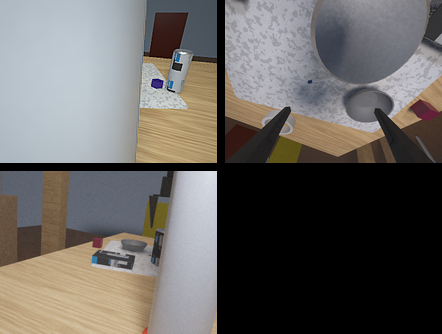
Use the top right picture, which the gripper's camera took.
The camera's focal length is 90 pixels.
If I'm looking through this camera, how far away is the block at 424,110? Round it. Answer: 8 in
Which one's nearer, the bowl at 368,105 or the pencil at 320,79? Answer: The pencil
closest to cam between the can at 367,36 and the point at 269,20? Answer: The can at 367,36
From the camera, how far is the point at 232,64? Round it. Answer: 8 in
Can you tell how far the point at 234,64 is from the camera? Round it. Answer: 8 in
